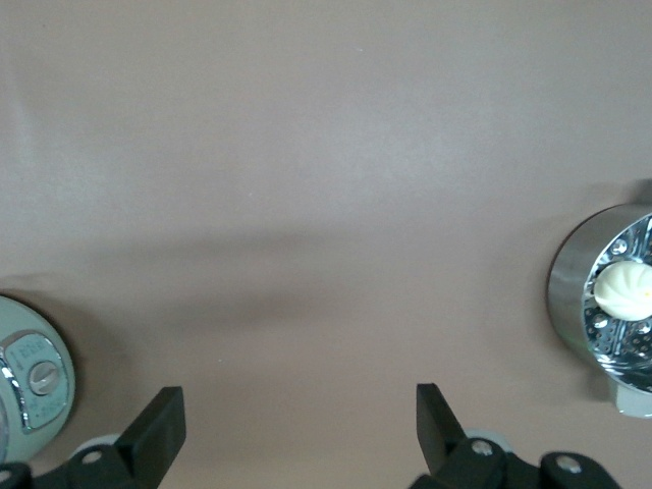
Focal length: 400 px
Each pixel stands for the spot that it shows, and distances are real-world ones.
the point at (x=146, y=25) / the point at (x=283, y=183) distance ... 266 millimetres
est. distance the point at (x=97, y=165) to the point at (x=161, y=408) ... 497 millimetres
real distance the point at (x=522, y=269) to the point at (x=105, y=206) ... 577 millimetres
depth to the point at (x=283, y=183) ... 527 millimetres
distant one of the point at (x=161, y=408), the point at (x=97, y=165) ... The point at (x=97, y=165)
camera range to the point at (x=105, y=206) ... 534 millimetres
